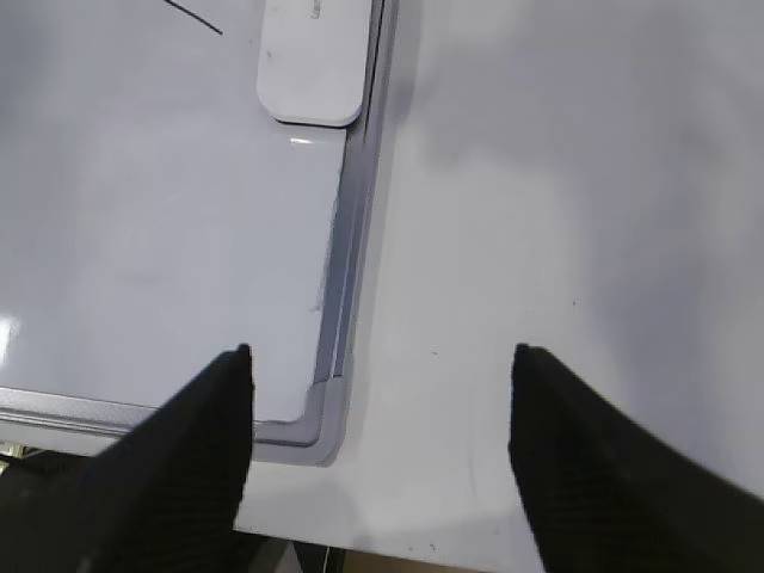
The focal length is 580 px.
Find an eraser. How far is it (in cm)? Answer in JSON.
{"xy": [314, 61], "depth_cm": 33.2}
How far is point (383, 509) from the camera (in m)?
0.33
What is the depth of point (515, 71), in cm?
37.3
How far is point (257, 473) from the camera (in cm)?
32.8
